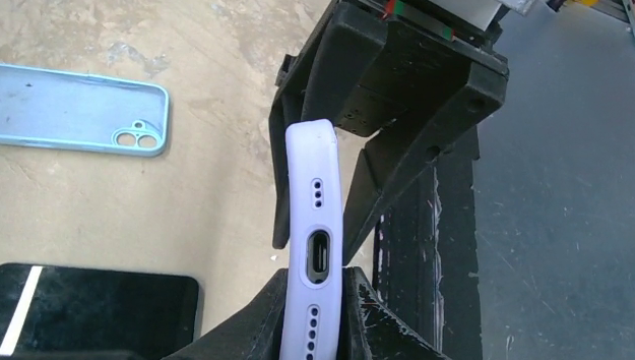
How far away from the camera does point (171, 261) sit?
0.367 m

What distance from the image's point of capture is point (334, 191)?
0.104 m

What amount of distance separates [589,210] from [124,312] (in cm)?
53.8

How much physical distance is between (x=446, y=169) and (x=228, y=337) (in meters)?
0.441

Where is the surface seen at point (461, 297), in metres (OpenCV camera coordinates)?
(0.145, 0.117, 0.422)

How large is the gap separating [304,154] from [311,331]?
42mm

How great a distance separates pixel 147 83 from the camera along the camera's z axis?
1.401 ft

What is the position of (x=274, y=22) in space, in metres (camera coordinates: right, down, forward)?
(-0.049, -0.184, 0.528)

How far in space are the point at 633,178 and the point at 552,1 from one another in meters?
0.334

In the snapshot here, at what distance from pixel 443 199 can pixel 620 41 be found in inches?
22.06

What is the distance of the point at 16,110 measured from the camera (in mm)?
385

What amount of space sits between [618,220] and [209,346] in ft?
2.041

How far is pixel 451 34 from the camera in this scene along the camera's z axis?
0.583 feet

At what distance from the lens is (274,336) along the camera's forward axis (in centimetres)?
9.0

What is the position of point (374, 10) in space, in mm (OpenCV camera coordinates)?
(22, -64, 168)

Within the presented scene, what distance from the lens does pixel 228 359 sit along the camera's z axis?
0.073m

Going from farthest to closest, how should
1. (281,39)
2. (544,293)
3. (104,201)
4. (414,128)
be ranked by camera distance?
(281,39) → (544,293) → (104,201) → (414,128)

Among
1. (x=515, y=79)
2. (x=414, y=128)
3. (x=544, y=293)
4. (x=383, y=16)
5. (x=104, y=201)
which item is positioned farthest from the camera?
(x=515, y=79)

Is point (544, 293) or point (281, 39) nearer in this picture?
point (544, 293)

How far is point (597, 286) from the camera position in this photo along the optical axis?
0.483 meters

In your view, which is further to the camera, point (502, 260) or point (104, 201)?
point (502, 260)

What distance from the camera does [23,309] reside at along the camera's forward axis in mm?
317

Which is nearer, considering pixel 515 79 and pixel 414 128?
pixel 414 128
